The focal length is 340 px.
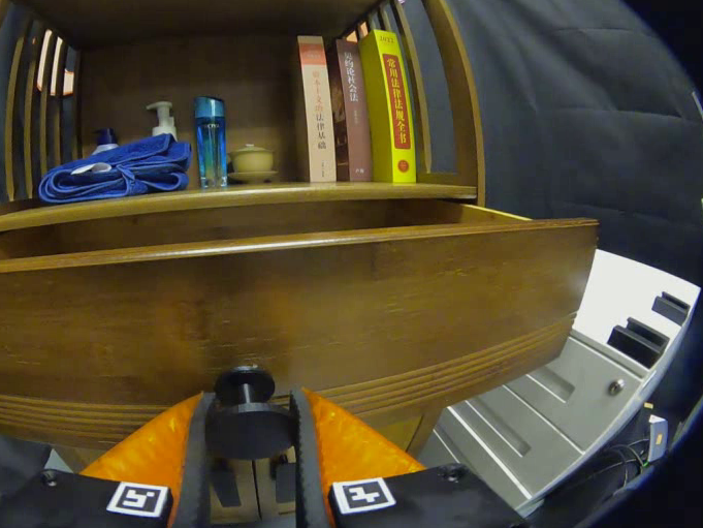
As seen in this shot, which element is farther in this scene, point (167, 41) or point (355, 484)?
point (167, 41)

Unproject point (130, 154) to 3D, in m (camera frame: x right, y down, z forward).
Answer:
(-0.262, -0.161, 0.331)

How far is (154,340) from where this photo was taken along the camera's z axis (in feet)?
0.393

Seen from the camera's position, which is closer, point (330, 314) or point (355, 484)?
point (355, 484)

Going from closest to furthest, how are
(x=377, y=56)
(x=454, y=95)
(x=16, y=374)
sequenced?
(x=16, y=374)
(x=454, y=95)
(x=377, y=56)

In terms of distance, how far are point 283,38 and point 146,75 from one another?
298 mm

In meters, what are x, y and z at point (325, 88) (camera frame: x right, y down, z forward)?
(-0.019, -0.302, 0.449)

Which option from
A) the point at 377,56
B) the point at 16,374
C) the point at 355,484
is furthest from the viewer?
the point at 377,56

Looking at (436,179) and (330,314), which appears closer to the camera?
(330,314)

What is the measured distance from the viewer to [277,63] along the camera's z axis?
1.837ft

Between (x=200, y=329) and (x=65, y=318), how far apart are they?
0.061m

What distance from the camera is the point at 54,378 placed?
0.104m

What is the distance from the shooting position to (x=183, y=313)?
0.122 metres

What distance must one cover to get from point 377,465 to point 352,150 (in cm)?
48.7

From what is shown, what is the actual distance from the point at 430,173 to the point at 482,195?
108mm

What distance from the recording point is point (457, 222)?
14.54 inches

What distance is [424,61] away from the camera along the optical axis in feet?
2.966

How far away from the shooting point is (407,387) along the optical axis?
0.184 metres

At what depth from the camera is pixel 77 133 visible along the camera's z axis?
0.426 meters

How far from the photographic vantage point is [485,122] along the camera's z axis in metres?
1.074

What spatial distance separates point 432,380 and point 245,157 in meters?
0.482

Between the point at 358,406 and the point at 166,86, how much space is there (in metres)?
0.666

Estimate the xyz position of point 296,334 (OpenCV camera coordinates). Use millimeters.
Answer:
(-23, 35, 145)
